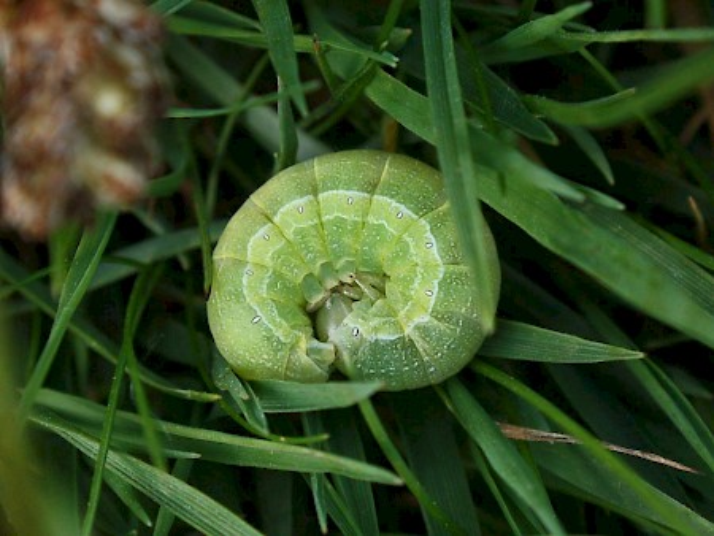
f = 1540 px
The distance between the camera and the brown plant debris at column 570, row 440 comes out to 10 cm.
A gripper closing on the curled caterpillar at column 348, row 275 needs an opening of about 2 cm.
